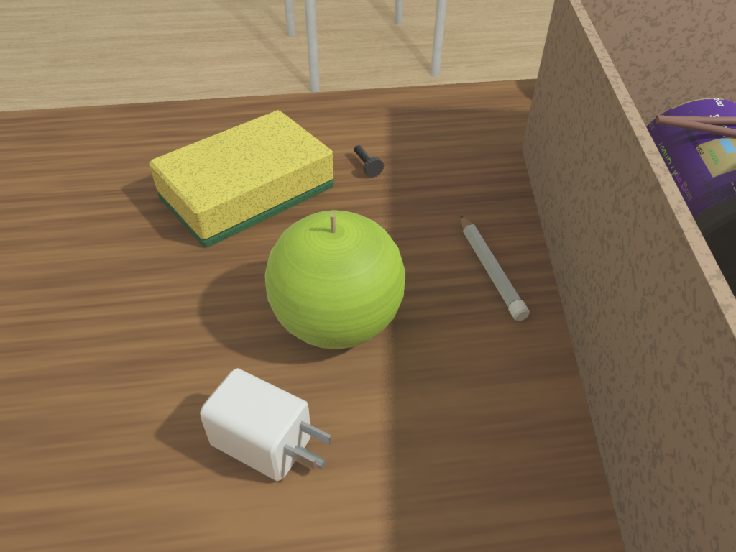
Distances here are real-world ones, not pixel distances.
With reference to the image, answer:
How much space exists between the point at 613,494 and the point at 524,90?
34.9 cm

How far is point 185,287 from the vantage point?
357 millimetres

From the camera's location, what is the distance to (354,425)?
295mm

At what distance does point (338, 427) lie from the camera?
0.29 m

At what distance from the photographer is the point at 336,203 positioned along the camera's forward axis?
16.15 inches

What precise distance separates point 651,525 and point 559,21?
28.0 cm

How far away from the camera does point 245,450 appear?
0.870ft

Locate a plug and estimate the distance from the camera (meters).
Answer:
[261,425], 0.259 meters

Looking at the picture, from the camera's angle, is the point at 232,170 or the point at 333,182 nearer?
the point at 232,170

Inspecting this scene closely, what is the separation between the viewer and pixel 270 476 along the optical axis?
27.2cm

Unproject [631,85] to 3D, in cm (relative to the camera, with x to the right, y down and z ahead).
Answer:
(17.6, -12.7, 41.2)

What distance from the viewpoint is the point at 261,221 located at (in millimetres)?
395

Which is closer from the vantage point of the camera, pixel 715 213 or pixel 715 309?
pixel 715 309

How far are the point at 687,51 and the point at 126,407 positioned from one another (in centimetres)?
39.5

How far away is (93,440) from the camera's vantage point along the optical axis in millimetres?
289

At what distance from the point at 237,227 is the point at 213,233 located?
0.65 inches

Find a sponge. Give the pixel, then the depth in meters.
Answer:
[242,176], 0.380 meters

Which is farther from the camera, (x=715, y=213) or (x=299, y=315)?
(x=715, y=213)

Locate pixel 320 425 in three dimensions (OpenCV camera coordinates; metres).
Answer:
(-0.023, 0.072, 0.295)
